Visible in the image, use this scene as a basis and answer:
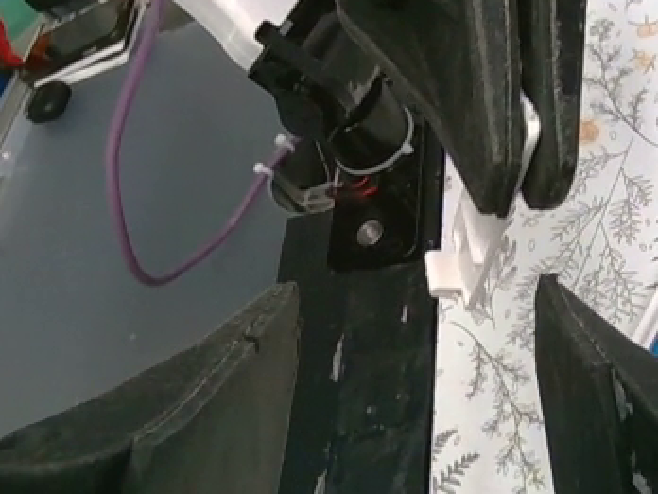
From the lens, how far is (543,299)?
0.133 m

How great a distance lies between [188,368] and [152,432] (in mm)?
23

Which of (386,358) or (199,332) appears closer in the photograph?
(386,358)

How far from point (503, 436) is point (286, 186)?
0.269 meters

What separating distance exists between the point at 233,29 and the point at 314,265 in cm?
17.8

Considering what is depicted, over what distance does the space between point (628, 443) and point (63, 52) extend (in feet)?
2.983

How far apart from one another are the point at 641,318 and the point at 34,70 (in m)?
0.770

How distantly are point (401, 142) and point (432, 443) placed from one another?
213 millimetres

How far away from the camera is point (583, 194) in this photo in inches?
17.81

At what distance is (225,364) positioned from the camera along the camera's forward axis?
0.335 feet

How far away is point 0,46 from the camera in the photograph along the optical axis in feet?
2.960

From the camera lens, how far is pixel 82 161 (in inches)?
30.44

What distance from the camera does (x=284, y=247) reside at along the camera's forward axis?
0.564 metres

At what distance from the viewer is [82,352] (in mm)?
623

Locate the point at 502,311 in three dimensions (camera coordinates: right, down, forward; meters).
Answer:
(0.104, 0.039, 0.441)

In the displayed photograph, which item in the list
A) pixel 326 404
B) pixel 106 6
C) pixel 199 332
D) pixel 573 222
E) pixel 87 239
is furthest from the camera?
pixel 106 6

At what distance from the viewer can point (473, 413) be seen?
0.419 metres

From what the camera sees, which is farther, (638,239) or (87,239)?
(87,239)

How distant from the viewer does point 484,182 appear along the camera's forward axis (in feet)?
0.410

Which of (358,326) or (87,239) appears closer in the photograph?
(358,326)

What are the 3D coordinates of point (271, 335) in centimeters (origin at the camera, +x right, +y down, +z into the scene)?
(-0.9, 1.4, 12.0)

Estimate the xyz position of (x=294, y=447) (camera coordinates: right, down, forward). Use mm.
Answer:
(-20, 122, 469)

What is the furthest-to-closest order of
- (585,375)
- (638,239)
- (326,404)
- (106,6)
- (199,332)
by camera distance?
1. (106,6)
2. (199,332)
3. (326,404)
4. (638,239)
5. (585,375)
